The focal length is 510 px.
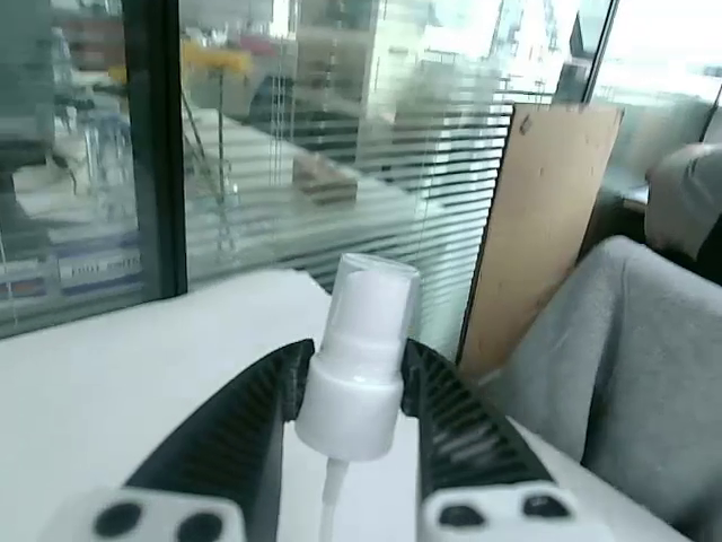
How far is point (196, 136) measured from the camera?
1.949ft

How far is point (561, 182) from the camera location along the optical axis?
107.0cm

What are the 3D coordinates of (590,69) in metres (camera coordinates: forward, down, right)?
(1.027, -0.406, 0.434)

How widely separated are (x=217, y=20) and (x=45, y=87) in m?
0.185

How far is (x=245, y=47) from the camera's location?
22.97 inches

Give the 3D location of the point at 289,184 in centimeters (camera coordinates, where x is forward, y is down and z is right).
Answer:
(70.6, -12.0, -11.8)

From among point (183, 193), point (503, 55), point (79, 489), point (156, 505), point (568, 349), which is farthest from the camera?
point (503, 55)

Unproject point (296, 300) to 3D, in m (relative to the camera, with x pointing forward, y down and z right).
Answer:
(0.628, 0.036, -0.097)

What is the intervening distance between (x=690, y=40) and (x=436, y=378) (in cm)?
145.0

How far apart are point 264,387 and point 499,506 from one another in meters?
0.055

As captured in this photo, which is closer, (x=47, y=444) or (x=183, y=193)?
(x=47, y=444)

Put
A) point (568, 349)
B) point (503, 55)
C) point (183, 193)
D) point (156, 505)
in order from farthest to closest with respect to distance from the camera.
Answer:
point (503, 55), point (183, 193), point (568, 349), point (156, 505)

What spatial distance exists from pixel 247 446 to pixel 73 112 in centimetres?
53.4

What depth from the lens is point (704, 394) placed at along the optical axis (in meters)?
0.396

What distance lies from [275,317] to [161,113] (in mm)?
252

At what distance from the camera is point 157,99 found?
53.1 centimetres

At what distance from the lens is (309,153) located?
27.72 inches

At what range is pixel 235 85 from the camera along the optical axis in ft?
1.954

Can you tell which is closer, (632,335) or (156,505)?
(156,505)

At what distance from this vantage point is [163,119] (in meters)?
0.541

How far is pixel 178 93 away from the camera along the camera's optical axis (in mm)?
535

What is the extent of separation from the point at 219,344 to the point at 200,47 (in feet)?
1.052

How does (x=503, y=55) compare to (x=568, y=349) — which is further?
(x=503, y=55)
